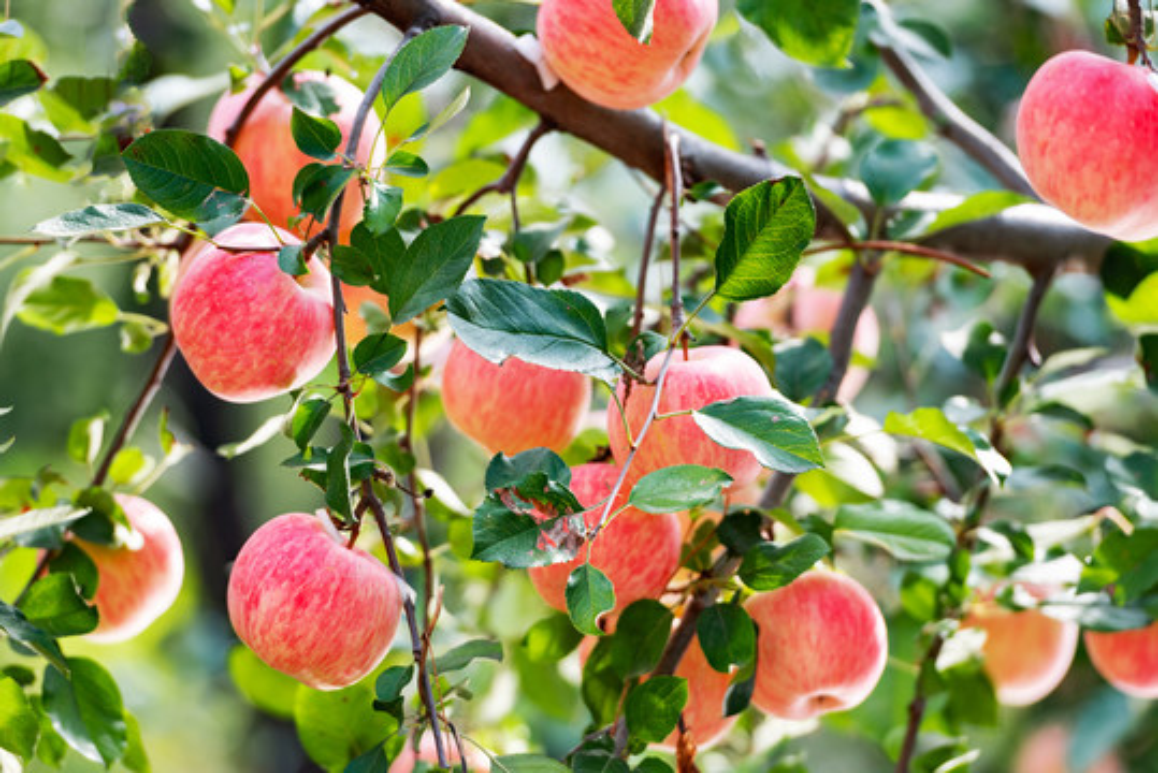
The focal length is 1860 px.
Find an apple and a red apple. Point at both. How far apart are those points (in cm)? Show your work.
Apple: pixel (252, 318), depth: about 81.1 cm
Red apple: pixel (1094, 142), depth: about 82.8 cm
Offset across the image: about 38.1 cm
Depth offset = 82.8 - 81.1 = 1.7 cm
Distance = sqrt(offset across the image^2 + depth offset^2) = sqrt(38.1^2 + 1.7^2) = 38.1 cm
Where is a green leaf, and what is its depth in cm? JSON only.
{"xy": [531, 327], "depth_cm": 77.6}
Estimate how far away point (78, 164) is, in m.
0.96
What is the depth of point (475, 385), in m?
0.93
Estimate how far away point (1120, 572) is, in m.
1.02
